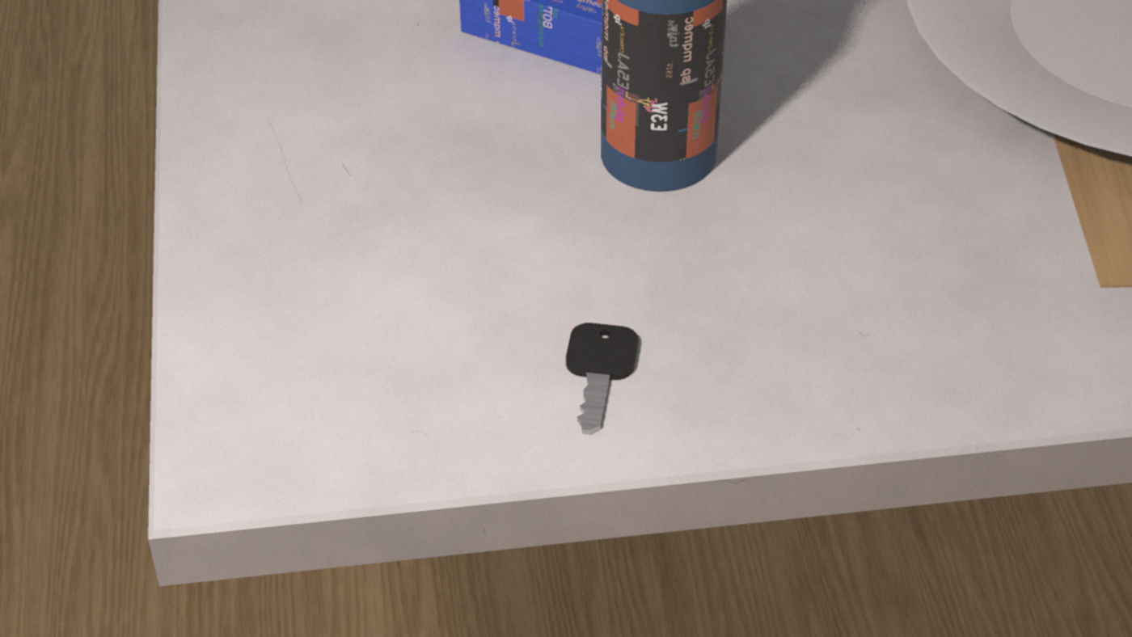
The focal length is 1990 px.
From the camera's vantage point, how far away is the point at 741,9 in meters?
0.853

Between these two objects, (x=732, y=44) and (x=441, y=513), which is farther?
(x=732, y=44)

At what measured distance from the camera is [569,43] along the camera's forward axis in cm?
81.7

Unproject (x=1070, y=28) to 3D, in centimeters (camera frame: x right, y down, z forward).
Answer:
(21.1, -12.1, 83.4)

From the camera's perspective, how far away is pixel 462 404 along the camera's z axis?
68.9 centimetres

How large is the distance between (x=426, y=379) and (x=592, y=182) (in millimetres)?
121

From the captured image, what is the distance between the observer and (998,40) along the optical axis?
2.693 ft

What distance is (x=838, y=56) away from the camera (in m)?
0.830

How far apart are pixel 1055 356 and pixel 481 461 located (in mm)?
207

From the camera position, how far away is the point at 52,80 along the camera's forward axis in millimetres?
2187

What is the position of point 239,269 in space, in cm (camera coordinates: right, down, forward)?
(-12.1, -1.8, 73.8)

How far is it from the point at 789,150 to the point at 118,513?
3.608 feet

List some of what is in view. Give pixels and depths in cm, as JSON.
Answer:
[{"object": "key", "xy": [599, 364], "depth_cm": 69.8}]

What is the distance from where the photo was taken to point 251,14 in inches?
33.54

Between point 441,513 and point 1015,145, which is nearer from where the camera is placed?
point 441,513

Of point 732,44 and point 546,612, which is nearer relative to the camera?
point 732,44

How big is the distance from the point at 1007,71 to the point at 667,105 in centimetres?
15.5

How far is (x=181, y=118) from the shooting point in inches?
31.56
